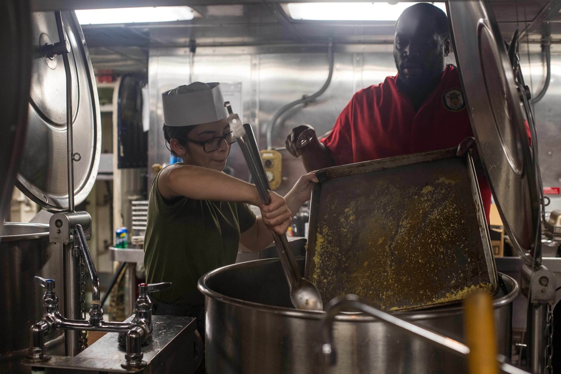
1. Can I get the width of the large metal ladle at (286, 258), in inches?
~3.2 in.
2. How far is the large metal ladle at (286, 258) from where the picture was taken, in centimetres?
~187.1 cm.
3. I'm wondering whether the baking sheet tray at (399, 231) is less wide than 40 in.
Yes.
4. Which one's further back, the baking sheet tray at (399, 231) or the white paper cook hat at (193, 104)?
The white paper cook hat.
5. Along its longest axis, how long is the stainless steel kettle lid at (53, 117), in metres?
~0.599 m.
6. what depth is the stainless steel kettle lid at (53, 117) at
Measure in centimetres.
~214.2 cm.
